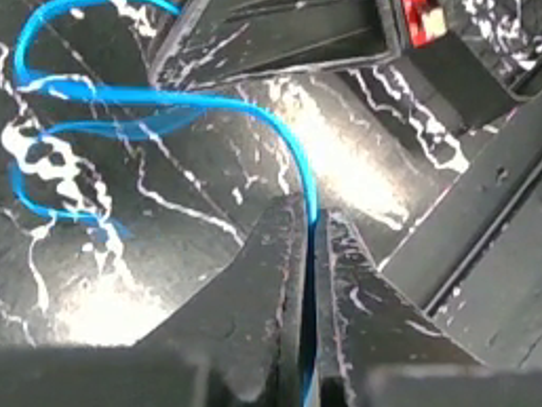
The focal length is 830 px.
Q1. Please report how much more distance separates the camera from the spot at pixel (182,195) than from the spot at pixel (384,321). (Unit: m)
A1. About 0.378 m further away.

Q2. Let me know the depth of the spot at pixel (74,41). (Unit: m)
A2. Approximately 0.467 m.

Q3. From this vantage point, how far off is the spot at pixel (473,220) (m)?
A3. The depth is 0.526 m.

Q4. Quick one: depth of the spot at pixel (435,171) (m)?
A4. About 0.519 m from the camera.

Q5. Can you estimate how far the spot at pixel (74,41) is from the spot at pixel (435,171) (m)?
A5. Roughly 0.233 m in a straight line.

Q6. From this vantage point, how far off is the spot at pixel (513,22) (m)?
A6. 0.565 m, roughly.

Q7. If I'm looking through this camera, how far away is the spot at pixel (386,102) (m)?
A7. I'd estimate 0.520 m.

